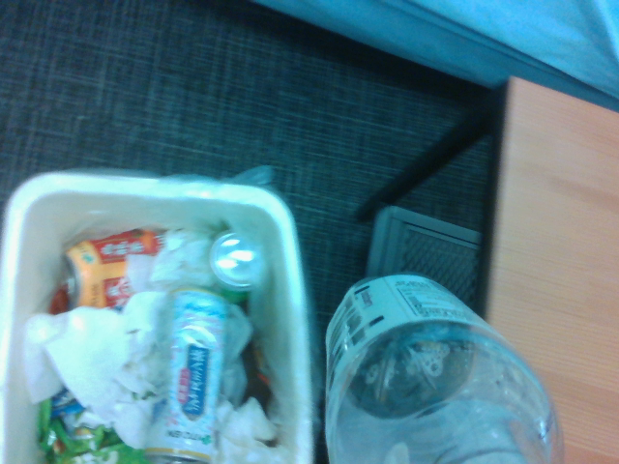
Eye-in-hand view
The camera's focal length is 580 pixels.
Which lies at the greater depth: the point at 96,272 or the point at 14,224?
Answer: point at 96,272
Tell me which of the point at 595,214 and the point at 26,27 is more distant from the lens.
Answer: point at 26,27
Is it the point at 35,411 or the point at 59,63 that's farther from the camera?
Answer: point at 59,63
